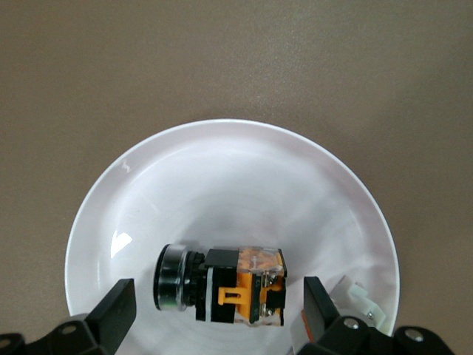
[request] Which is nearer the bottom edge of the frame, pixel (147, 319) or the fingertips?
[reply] Pixel (147, 319)
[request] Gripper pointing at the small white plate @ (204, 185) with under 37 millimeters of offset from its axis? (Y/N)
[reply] N
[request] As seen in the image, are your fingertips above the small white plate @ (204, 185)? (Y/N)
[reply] N
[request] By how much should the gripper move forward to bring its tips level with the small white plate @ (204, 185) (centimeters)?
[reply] Approx. 1.1 centimeters
